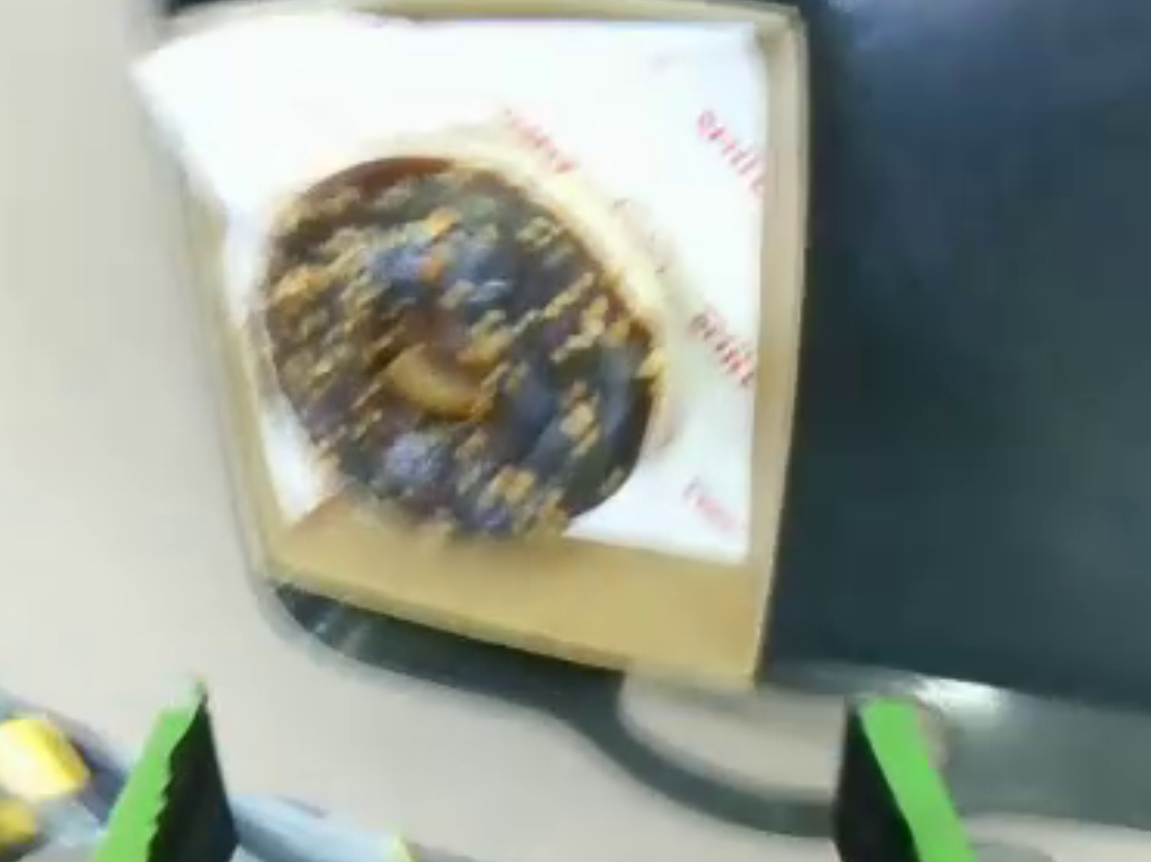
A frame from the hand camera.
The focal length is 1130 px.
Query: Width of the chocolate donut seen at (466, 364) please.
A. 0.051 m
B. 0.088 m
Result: B
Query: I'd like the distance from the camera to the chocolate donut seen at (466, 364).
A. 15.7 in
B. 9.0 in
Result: B
